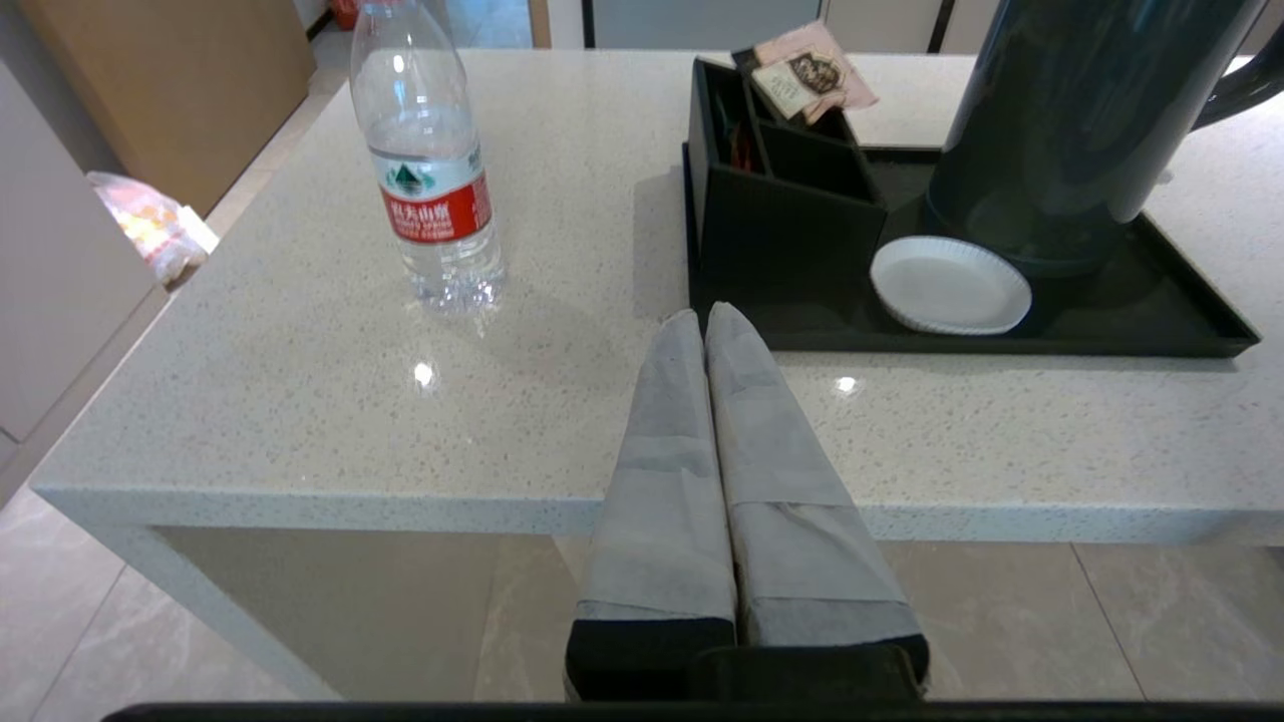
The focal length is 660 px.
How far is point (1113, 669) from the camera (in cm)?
119.4
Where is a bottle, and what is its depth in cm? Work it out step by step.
Pixel: (430, 171)
Endpoints: (374, 165), (479, 143)
Apparent size = sqrt((479 - 374)**2 + (165 - 143)**2) = 107 px
Actual size ~ 5.8 cm
Distance = focal length * actual size / apparent size = 660 * 5.8 / 107 = 35.8 cm
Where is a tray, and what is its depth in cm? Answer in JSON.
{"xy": [1003, 341], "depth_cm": 41.2}
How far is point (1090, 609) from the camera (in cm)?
126.7
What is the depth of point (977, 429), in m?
0.38
